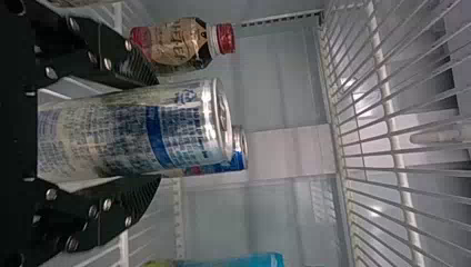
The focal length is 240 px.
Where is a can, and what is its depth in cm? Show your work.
Location: (156, 128)
Edges: (127, 91), (138, 174)
Apparent size = sqrt((138 - 127)^2 + (174 - 91)^2) = 84 px
Real size: about 4.9 cm
Depth = focal length * real size / apparent size = 240 * 4.9 / 84 = 14.0 cm
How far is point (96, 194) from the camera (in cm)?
11.5
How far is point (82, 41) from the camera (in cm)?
11.3
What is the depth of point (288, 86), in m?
0.44
